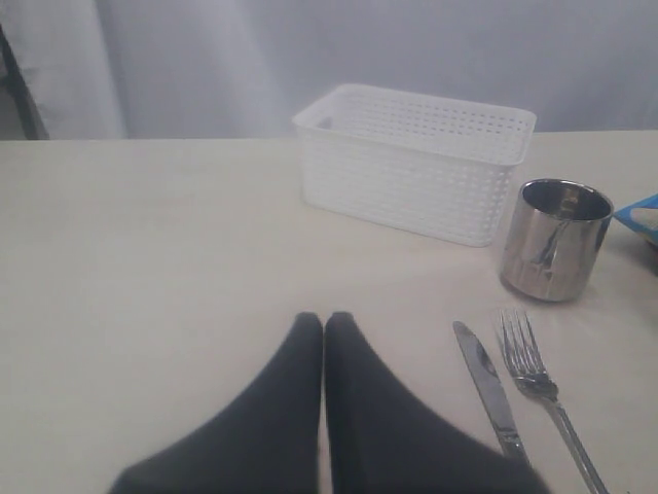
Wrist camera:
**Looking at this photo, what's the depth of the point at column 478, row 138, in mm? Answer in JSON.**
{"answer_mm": 556}

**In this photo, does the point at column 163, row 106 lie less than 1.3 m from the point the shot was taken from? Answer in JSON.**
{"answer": true}

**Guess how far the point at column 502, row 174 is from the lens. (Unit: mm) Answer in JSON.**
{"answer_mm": 424}

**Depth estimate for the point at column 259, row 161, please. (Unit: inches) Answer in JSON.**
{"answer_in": 25.0}

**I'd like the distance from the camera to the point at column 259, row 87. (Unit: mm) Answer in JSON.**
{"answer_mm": 789}

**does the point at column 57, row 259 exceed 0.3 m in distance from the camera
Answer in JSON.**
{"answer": true}

